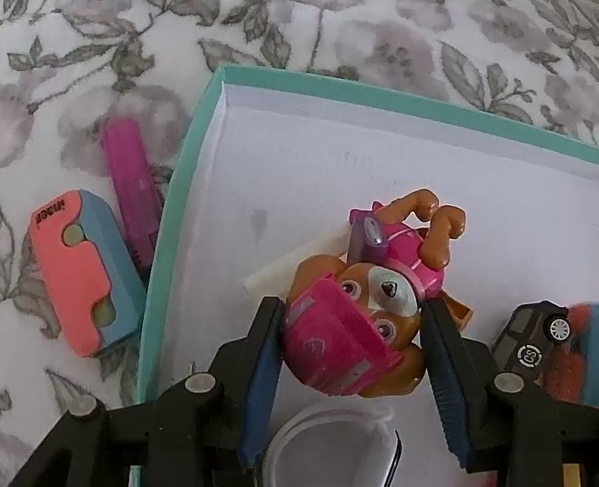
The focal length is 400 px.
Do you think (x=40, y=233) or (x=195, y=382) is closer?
(x=195, y=382)

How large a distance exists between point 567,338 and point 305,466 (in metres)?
0.13

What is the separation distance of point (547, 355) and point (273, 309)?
12.0 cm

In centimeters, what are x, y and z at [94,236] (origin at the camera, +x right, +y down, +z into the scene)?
(-8.9, -0.1, 15.8)

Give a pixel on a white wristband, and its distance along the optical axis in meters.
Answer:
(332, 468), 0.154 meters

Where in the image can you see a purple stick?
(133, 181)

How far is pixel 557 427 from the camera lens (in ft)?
0.20

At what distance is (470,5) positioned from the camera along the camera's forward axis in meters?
0.25

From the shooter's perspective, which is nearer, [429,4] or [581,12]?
[429,4]

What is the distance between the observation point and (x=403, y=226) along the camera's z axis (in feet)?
0.41

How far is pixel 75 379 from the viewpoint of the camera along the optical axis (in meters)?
0.15

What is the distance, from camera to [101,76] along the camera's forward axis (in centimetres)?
20.0

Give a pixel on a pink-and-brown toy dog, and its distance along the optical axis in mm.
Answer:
(351, 331), 97 mm

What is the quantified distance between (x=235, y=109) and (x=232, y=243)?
71mm

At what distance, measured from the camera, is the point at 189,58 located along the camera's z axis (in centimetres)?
20.9

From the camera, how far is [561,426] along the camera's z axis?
0.07m

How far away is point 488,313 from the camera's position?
0.592 feet

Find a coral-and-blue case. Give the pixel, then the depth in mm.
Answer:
[81, 273], 151 mm

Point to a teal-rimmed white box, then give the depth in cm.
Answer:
(182, 175), 15.9 cm

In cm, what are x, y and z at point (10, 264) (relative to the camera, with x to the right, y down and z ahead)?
(-14.8, 1.4, 16.5)

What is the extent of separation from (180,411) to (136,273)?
3.85 inches
